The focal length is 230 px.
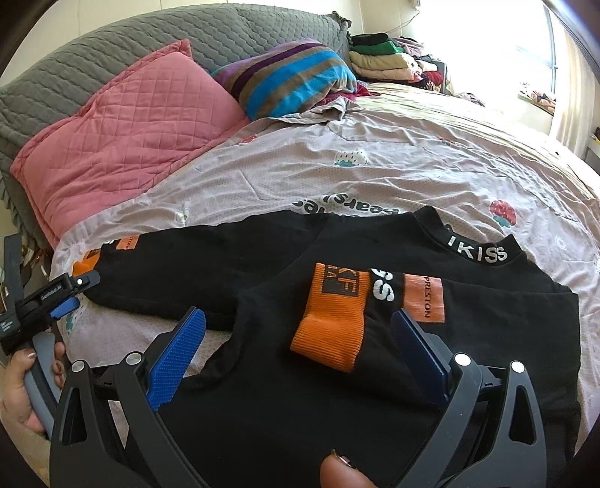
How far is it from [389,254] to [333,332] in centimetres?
10.8

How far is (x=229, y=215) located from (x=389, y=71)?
1.71 metres

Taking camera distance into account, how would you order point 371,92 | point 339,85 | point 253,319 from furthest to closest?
point 371,92 > point 339,85 > point 253,319

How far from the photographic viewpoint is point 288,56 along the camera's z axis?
0.60 m

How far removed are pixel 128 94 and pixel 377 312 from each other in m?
0.73

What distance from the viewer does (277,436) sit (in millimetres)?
107

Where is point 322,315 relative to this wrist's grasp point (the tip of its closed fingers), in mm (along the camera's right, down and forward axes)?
(18, 18, 44)

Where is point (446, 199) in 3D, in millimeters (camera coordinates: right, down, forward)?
(219, -70, 283)

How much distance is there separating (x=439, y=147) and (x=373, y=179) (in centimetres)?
24.4

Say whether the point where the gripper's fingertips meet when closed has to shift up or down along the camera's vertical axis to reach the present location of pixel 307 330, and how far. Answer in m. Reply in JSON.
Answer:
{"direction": "down", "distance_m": 0.023}

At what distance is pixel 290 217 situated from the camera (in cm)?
26.9

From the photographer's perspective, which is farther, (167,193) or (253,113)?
(253,113)

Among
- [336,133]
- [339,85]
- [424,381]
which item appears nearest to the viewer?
[424,381]

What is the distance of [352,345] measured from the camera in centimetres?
14.8

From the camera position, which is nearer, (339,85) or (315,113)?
(315,113)

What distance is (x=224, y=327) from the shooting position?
181 mm

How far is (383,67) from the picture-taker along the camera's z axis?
1218mm

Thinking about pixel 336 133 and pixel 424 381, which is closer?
pixel 424 381

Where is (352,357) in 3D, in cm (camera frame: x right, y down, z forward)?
(3.7, 7.6, 14.2)

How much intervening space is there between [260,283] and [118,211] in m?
0.36

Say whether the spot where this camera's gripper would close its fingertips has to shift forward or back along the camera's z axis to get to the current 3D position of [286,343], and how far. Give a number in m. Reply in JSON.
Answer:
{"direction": "forward", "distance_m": 0.031}

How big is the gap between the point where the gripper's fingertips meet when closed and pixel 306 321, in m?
0.04

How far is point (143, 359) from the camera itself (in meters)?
0.06

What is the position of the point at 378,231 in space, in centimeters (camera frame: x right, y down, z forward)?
(9.0, -1.7, 24.4)

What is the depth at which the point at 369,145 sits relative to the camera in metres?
0.42

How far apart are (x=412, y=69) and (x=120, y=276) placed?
1.95 metres

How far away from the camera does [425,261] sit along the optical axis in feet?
0.69
